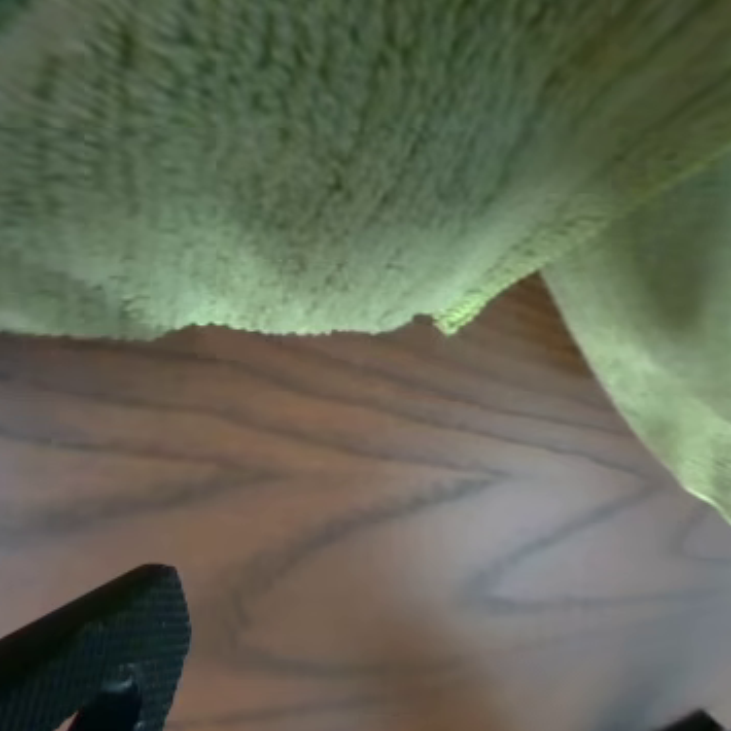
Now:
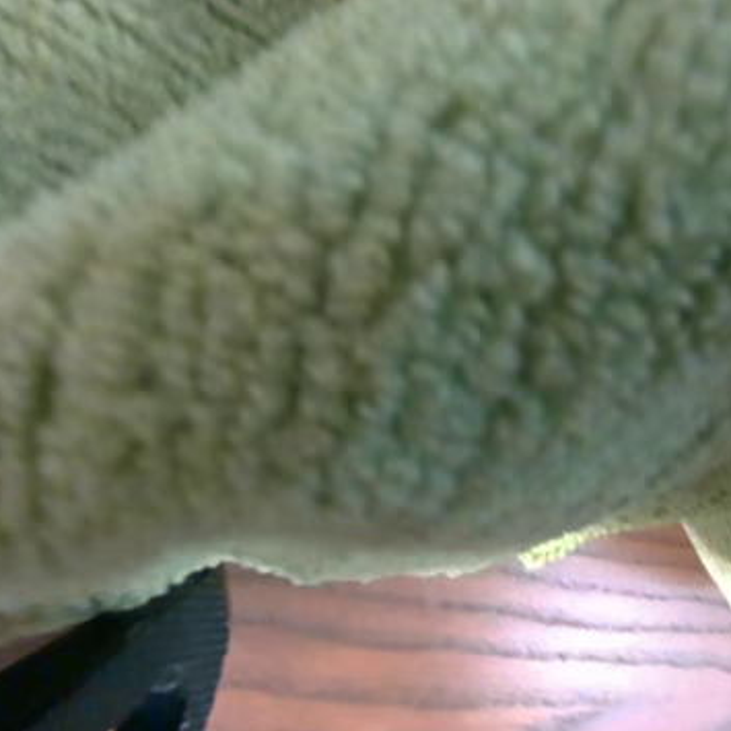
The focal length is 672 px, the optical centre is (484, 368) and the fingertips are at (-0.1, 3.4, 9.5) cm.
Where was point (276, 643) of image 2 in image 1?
[240, 381]
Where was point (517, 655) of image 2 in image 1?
[426, 421]
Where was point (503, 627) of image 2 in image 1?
[417, 396]
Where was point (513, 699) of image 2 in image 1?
[422, 457]
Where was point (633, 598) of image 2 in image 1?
[519, 387]
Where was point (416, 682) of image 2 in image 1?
[347, 431]
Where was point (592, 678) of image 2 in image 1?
[485, 450]
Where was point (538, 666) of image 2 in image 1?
[442, 432]
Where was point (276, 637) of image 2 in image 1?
[241, 376]
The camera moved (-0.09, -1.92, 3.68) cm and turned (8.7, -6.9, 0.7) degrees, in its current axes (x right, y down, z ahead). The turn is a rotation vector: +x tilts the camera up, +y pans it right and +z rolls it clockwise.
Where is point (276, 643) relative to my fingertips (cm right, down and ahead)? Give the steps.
Same point in image 1: (240, 381)
Lens distortion: small
With the camera's turn undone = (240, 381) rotated by (-8.7, 6.9, -0.7) degrees = (326, 484)
Parallax in y = 484 − 643 = -159 px
Pixels from centre = 484 − 368 = 116 px
Depth = (focal length × move down − pixels from centre × move ahead) / parallax = (672 × (-1.92) − 116 × 3.68) / (-159) = (-1290.24 − 426.88) / (-159) = -1717.12 / (-159) = 10.8 cm
Right of the camera = (x − centre x) × depth / focal length = (276 − 484) × 10.8 / 672 = -3.3 cm
Down from the camera = (y − centre y) × depth / focal length = (643 − 368) × 10.8 / 672 = 4.4 cm
Offset = (right, down, depth) − fingertips = (-3.3, 4.4, 10.8) − (-0.1, 3.4, 9.5) = (-3.2, 1.0, 1.3) cm
Is that point where the fingertips would close? maybe
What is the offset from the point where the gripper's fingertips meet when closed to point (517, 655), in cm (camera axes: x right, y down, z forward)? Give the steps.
Same point in image 1: (426, 421)
Lens distortion: small
With the camera's turn undone = (426, 421) rotated by (-8.7, 6.9, -0.7) degrees = (508, 526)
Parallax in y = 526 − 655 = -129 px
Pixels from centre = 526 − 368 = 158 px
Depth = (focal length × move down − pixels from centre × move ahead) / parallax = (672 × (-1.92) − 158 × 3.68) / (-129) = (-1290.24 − 581.44) / (-129) = -1871.68 / (-129) = 14.5 cm
Right of the camera = (x − centre x) × depth / focal length = (517 − 484) × 14.5 / 672 = 0.7 cm
Down from the camera = (y − centre y) × depth / focal length = (655 − 368) × 14.5 / 672 = 6.2 cm
Offset = (right, down, depth) − fingertips = (0.7, 6.2, 14.5) − (-0.1, 3.4, 9.5) = (0.8, 2.8, 5.0) cm
Is that point where the fingertips would close? no
